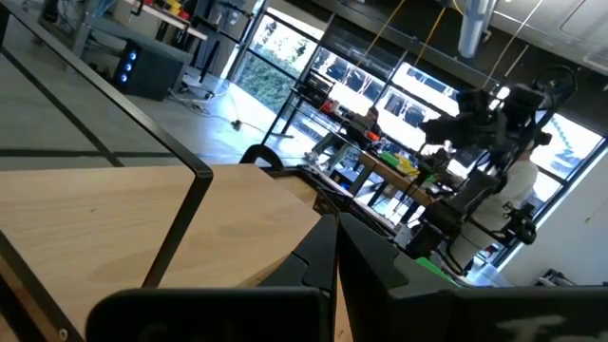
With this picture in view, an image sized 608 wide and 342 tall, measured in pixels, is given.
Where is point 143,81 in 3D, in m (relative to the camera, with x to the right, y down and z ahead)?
(-1.685, -0.960, 3.152)

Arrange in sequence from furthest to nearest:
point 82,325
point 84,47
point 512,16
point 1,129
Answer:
point 512,16
point 84,47
point 1,129
point 82,325

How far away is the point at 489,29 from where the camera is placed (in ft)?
12.020

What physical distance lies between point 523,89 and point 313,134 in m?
3.518

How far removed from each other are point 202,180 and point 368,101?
4.080 metres

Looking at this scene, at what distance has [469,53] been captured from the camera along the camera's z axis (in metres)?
3.689

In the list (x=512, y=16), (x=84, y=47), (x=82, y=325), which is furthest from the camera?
(x=512, y=16)

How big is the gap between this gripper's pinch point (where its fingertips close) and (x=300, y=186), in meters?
0.661

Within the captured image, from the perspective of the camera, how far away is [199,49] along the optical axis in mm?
3998

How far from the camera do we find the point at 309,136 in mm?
4065

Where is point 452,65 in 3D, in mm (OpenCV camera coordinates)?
(1795, -1346, 3765)

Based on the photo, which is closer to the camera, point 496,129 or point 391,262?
point 391,262

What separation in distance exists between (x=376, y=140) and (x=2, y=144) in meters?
3.244

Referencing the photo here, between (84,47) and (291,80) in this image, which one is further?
(291,80)

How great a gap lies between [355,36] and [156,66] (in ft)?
8.172

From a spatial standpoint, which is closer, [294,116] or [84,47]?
[84,47]

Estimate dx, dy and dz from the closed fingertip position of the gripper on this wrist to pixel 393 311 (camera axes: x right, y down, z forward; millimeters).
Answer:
(5, 5, -55)

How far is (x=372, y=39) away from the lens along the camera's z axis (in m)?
4.005

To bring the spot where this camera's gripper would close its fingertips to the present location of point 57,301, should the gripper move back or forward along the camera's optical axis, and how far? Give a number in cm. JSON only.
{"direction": "forward", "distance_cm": 8.1}

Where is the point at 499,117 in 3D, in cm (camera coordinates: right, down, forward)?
(34.1, -10.1, 54.2)

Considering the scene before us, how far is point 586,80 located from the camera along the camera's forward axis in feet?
11.365

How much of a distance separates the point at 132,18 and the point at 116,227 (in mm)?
3689

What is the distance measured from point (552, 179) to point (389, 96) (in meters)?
2.224

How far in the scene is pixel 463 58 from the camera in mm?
3751

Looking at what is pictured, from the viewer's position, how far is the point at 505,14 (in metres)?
3.383

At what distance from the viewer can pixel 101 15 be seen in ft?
9.640

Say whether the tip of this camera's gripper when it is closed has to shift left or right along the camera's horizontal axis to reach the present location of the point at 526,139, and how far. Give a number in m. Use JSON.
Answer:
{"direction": "right", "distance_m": 0.433}
